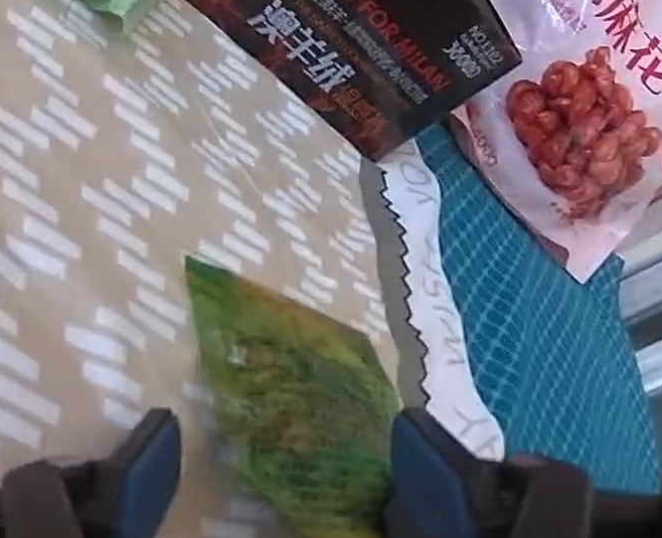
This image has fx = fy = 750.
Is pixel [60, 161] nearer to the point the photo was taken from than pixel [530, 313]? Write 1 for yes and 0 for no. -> 1
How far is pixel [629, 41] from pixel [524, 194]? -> roughly 117 mm
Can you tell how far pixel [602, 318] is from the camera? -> roughly 532 mm
